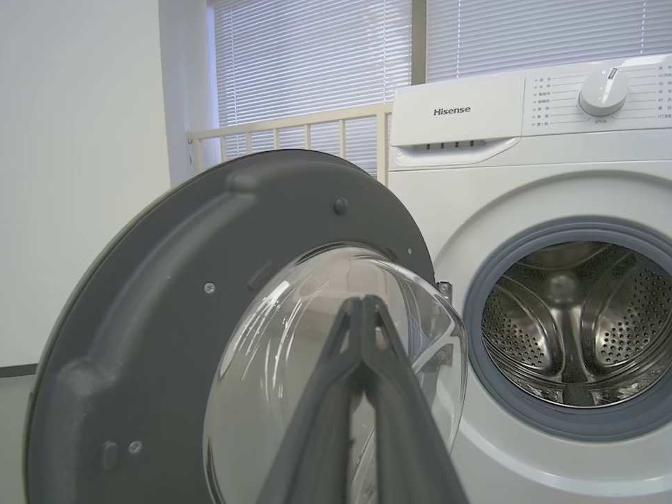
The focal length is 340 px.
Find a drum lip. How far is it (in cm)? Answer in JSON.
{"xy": [614, 422], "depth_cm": 44.8}
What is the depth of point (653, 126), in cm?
38.3
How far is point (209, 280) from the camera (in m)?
0.191
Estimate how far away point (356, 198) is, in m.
0.301
